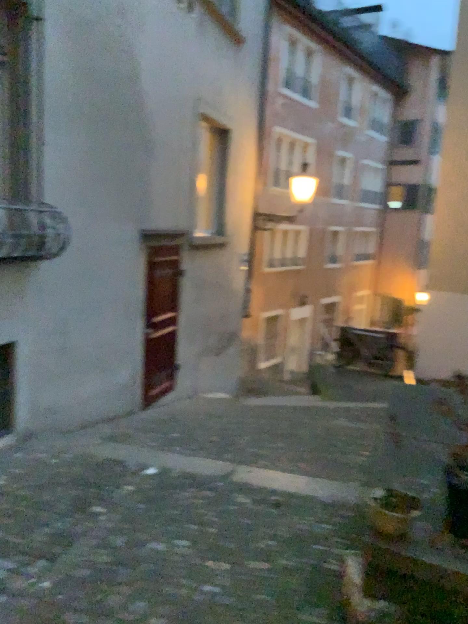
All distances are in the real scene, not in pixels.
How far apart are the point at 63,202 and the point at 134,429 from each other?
2.11 m

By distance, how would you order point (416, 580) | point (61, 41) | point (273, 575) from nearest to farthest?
point (416, 580) → point (273, 575) → point (61, 41)

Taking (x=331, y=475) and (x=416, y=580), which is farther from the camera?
(x=331, y=475)

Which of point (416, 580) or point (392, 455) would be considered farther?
point (392, 455)

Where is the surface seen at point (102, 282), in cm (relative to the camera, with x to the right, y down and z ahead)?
(-120, -21, 479)

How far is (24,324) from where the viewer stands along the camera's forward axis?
4188 millimetres

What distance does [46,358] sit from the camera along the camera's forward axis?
437 centimetres

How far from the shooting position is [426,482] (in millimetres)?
2064

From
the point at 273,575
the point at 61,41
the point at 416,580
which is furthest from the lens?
the point at 61,41

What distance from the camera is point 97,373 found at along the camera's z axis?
15.9ft

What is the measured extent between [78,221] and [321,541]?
3082 millimetres

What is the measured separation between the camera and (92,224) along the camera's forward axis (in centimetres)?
453

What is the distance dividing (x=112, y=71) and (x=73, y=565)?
3.79m

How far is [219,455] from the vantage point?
4.44 meters

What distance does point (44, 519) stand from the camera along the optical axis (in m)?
2.78

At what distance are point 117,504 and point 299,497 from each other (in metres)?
1.19

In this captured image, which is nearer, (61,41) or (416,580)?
(416,580)

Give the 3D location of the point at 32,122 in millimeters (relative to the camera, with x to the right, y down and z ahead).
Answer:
(-1508, -1373, 3914)

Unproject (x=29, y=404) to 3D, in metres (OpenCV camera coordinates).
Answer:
(-1.67, 0.82, 4.28)

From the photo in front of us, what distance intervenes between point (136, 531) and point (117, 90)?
3.56 m

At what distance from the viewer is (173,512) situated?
9.98 ft

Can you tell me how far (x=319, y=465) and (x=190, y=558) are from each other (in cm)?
212

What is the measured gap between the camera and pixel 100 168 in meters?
4.48
